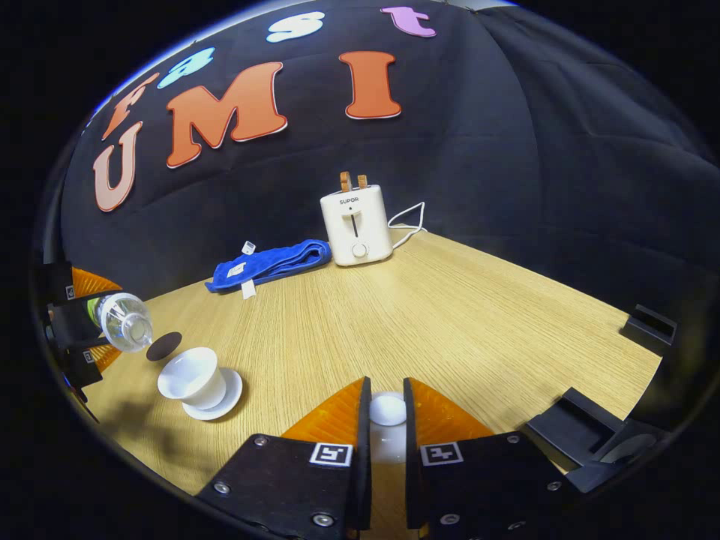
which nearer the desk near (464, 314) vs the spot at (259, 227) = The desk near (464, 314).
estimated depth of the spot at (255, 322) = 37 centimeters.
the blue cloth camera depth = 58 centimeters.
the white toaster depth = 49 centimeters.
